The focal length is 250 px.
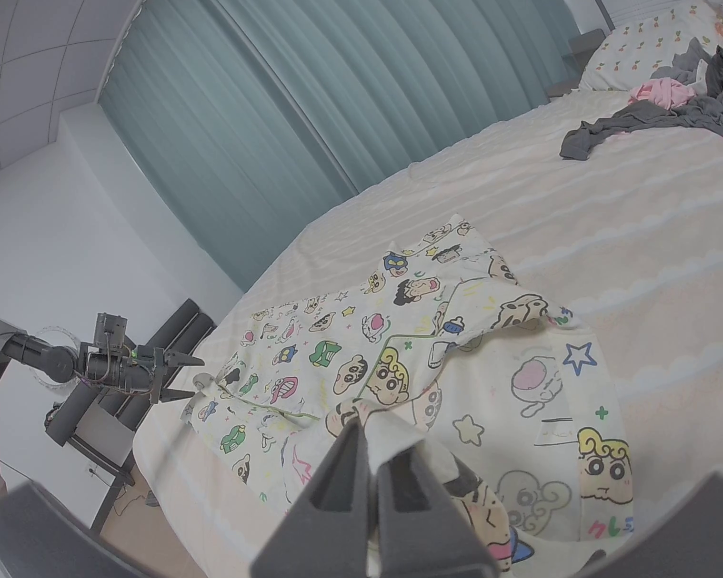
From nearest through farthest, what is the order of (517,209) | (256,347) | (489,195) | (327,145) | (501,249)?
(501,249) < (517,209) < (489,195) < (256,347) < (327,145)

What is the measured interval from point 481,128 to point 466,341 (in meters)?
1.48

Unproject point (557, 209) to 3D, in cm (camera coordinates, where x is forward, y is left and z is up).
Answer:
(26.2, -25.8, 10.5)

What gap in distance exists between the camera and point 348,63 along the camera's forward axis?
1083 millimetres

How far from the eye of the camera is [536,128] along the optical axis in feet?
1.79

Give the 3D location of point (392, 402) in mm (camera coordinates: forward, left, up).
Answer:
(199, -26, -97)

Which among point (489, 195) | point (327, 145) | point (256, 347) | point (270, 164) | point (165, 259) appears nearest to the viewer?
point (489, 195)

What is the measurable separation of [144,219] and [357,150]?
6.552 ft

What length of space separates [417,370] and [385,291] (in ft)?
0.52

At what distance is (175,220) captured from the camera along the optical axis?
1.98 metres

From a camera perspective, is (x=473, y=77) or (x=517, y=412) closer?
(x=517, y=412)

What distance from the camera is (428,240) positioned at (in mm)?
395

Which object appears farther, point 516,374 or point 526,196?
point 526,196

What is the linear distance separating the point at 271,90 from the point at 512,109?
1.45 meters

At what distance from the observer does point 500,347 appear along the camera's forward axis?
173 mm

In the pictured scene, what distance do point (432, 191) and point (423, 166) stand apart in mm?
434

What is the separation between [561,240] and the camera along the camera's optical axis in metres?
0.22

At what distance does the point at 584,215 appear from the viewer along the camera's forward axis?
223 mm

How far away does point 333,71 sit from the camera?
3.679 feet

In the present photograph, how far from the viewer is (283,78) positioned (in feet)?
3.87

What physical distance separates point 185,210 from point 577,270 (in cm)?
261.7

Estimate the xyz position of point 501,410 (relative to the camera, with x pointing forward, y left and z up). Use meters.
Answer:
(0.140, -0.093, -0.081)

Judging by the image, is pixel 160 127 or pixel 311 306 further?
pixel 160 127
